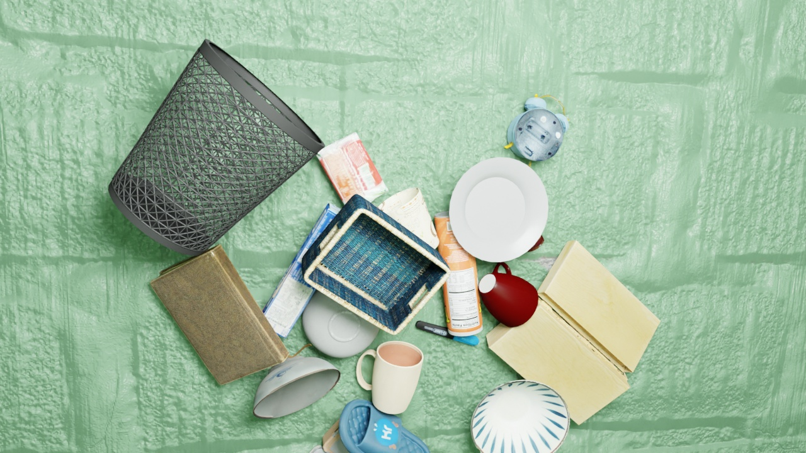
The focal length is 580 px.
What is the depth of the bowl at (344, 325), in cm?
97.4
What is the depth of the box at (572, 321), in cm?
106.1
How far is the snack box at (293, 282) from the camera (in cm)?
94.3
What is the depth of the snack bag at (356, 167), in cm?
95.4
